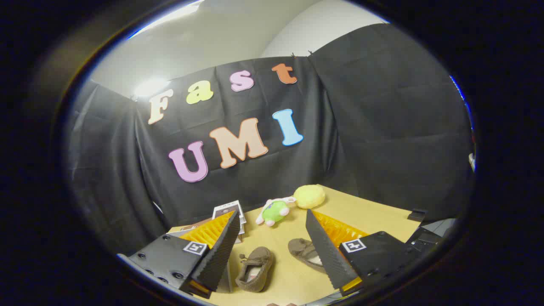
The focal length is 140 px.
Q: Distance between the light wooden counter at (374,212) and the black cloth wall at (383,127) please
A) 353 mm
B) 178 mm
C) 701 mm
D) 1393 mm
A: C) 701 mm
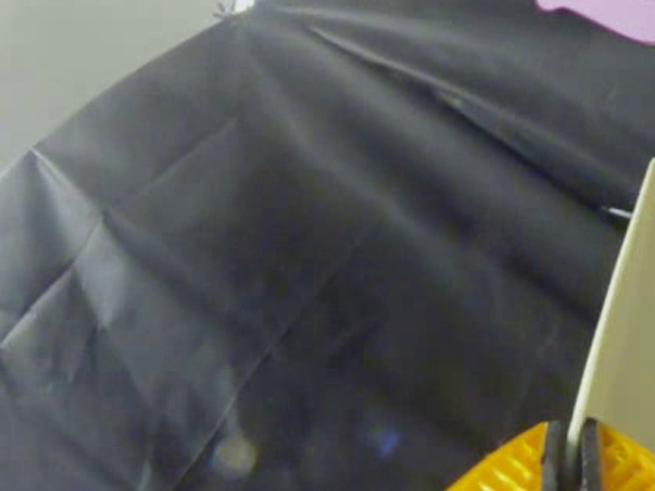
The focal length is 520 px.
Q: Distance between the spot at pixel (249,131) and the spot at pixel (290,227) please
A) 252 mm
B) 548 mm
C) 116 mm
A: A) 252 mm
